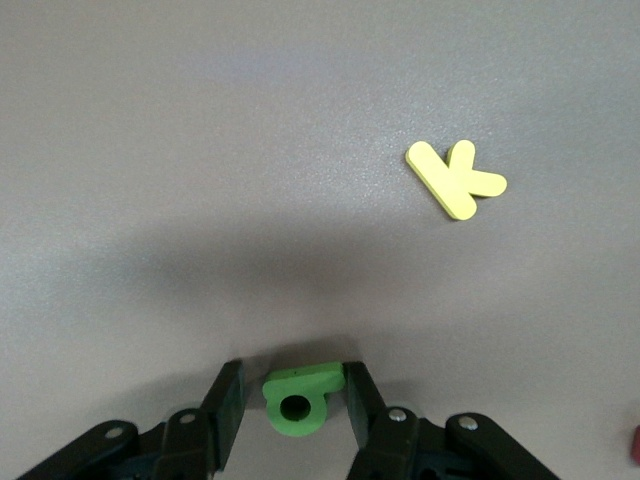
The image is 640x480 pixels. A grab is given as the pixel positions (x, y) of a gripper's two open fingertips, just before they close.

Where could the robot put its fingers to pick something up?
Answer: [[404, 211], [496, 133]]

